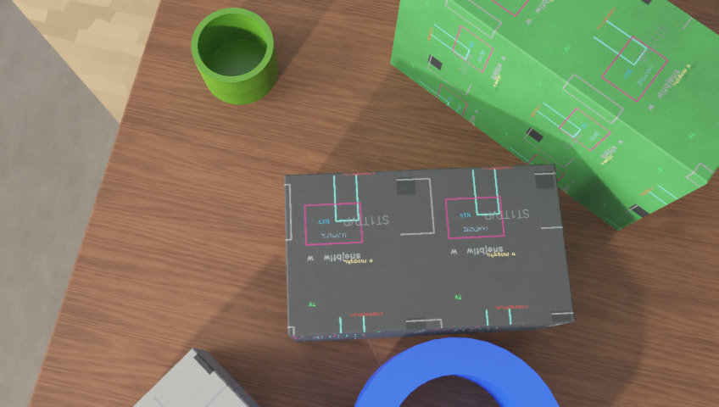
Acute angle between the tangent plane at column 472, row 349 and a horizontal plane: 0 degrees
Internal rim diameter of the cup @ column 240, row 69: 4.2 centimetres
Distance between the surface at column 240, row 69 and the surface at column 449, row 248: 19.1 centimetres
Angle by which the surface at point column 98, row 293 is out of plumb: 90 degrees
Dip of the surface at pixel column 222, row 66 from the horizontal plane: 0 degrees
